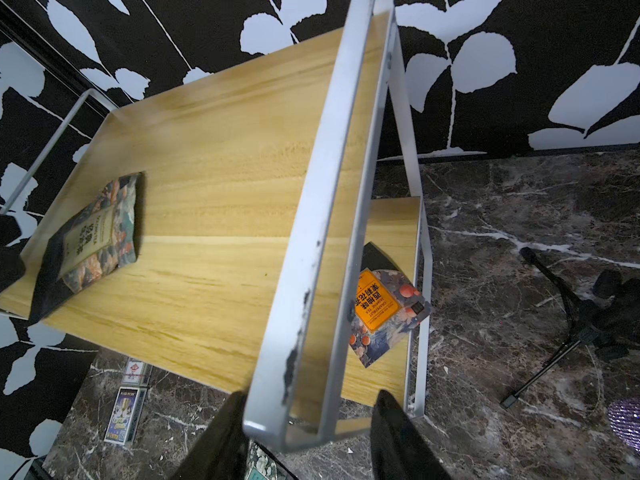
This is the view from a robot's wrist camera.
- For the spot at (x=179, y=109) and the spot at (x=352, y=284), whose distance to the camera is larger? Reply in plain English.
- The spot at (x=179, y=109), I'd say.
- camera distance: the spot at (x=593, y=134) less than the spot at (x=95, y=207)? (Y/N)
- N.
- Identify the one closer to the camera: the spot at (x=592, y=200) or the spot at (x=43, y=282). Reply in plain English.
- The spot at (x=43, y=282), it seems.
- What is the depth value of the spot at (x=621, y=168)? Reply in plain English.
- The camera is 389 mm from the spot at (x=621, y=168).
- Next, the distance between the spot at (x=593, y=134) and the spot at (x=43, y=282). Reply in plain English.
- Close to 658 mm.
- How far is it from the spot at (x=179, y=109) over to the spot at (x=621, y=168)? Reply in plain English.
- Looks like 551 mm.
